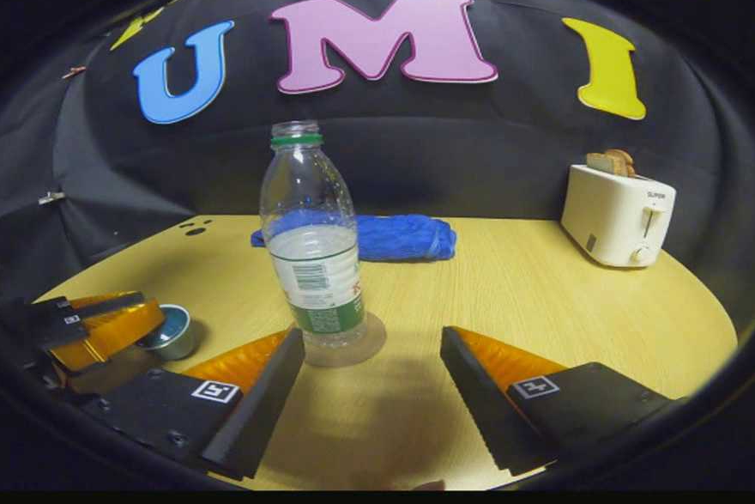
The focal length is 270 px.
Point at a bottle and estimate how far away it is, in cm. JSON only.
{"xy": [308, 214], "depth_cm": 16.4}
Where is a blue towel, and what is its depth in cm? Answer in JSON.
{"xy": [399, 238], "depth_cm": 41.2}
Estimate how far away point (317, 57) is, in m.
0.403
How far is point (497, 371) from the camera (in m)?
0.097
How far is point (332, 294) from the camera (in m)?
0.191
